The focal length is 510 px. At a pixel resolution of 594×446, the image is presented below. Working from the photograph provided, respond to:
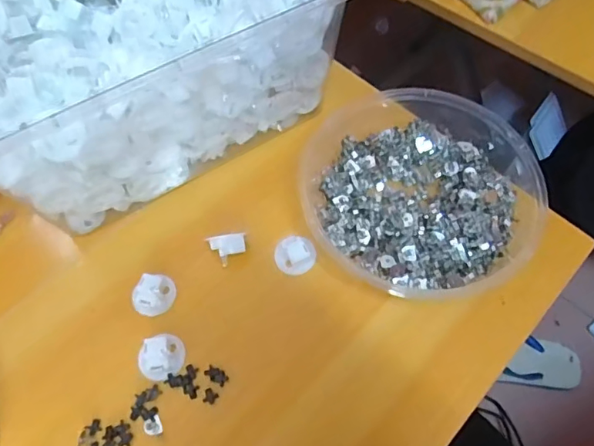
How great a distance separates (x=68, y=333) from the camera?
394 mm

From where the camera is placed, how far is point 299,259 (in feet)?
1.321

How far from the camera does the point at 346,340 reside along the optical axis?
0.375m

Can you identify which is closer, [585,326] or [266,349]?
[266,349]

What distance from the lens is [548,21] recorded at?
514 mm

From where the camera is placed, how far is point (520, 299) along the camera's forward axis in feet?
1.260

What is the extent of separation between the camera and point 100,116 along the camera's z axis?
0.352 m

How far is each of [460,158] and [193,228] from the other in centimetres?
23.4

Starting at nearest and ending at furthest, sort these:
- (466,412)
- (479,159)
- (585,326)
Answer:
(466,412)
(479,159)
(585,326)

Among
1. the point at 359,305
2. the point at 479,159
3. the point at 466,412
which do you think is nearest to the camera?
the point at 466,412

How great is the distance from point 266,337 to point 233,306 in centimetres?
3.7

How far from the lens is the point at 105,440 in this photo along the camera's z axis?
35.5 centimetres

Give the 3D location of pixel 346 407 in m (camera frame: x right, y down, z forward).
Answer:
(0.035, 0.130, 0.360)

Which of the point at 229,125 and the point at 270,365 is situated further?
the point at 229,125

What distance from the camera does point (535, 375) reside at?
31.87 inches

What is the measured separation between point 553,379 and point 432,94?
24.40 inches

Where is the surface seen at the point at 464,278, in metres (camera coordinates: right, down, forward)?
(0.126, 0.041, 0.376)

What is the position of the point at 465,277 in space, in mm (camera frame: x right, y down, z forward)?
(127, 41, 375)

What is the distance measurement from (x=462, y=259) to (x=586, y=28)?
0.316m

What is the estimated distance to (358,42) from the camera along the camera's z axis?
0.921 m

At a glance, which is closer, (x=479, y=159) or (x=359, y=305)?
(x=359, y=305)

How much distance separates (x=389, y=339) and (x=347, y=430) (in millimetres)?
69

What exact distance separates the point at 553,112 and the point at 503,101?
13.4cm
